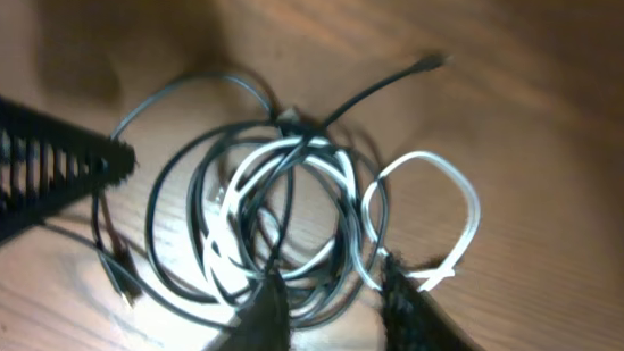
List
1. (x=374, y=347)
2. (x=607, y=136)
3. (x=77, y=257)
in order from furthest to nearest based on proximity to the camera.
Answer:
(x=77, y=257)
(x=607, y=136)
(x=374, y=347)

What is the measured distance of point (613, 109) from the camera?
0.26 m

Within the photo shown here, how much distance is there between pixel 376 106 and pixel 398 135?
27mm

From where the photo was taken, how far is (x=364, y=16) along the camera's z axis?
0.26 metres

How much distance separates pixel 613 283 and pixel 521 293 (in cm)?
7.0

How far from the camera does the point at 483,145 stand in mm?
265

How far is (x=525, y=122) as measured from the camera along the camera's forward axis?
0.26 m

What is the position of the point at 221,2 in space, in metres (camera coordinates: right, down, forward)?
(-0.065, -0.125, 0.264)

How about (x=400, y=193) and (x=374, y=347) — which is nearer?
(x=374, y=347)

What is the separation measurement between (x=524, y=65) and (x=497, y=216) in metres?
0.11

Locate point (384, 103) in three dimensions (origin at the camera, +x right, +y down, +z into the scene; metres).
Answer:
(0.053, -0.052, 0.266)

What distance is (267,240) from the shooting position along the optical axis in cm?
27.9

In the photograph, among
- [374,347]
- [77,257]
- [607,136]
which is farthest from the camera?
[77,257]

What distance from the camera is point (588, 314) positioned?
273 millimetres

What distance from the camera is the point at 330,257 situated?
276 mm

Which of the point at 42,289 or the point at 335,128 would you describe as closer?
the point at 335,128

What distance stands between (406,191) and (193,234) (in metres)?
0.16

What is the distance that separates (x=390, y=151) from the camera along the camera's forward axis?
0.882 ft

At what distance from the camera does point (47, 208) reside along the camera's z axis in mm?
157

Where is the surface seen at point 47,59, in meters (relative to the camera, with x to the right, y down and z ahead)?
(-0.194, -0.085, 0.273)

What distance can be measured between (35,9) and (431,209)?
32.5cm

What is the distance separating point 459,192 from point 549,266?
0.09m
